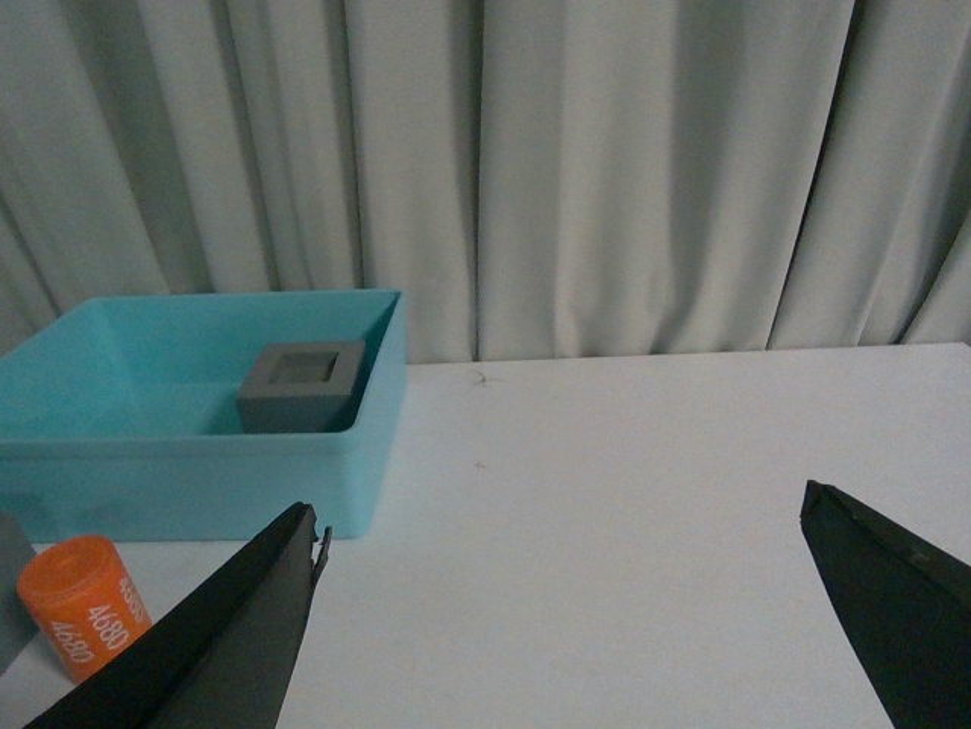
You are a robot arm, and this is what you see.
- Ignoring left-right and up-down, how far ahead of the fingers along the gripper's axis is the orange cylinder seen at x=76, y=588? Report lengths in metres.
- 0.140m or so.
- Measure the gap from the fingertips to the square-recess cube seen at x=301, y=386. Report lengths in metres.
- 0.408m away.
- From the gripper's perspective, how far above or below its aim is the orange cylinder seen at x=76, y=588? Report lengths in metres.
- Roughly 0.189m down.
- sideways offset the orange cylinder seen at x=76, y=588 vs gripper
Report lengths in metres.
- 0.226m to the left.
